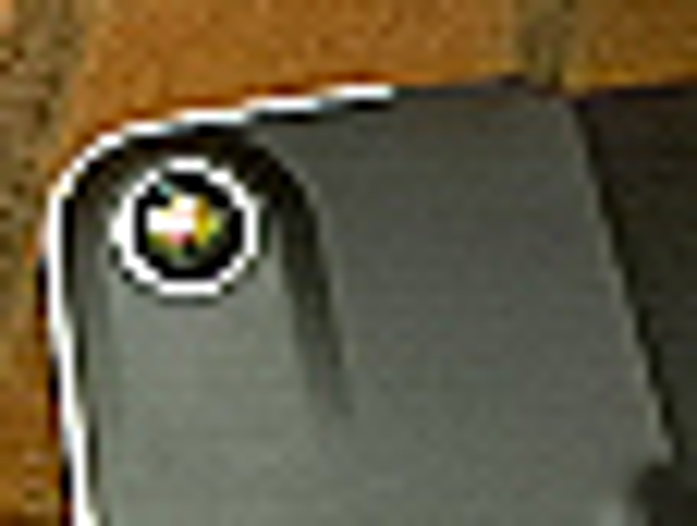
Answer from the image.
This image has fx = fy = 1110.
The distance between the camera and pixel (x=226, y=42) comes out to 79 centimetres.
From the lens, pixel (x=177, y=6) is about 79 centimetres away.
Looking at pixel (x=201, y=422) and pixel (x=226, y=6), the camera sits closer to pixel (x=201, y=422).
The estimated depth of pixel (x=30, y=189) from the camera is 75 centimetres.
The Euclidean distance from pixel (x=177, y=6) to pixel (x=226, y=6) measures 3 centimetres.
Pixel (x=531, y=30) lies at roughly 82 centimetres from the camera.
The camera sees pixel (x=617, y=42) at a depth of 80 centimetres.
Between pixel (x=201, y=422) and pixel (x=226, y=42), the distance is 41 centimetres.
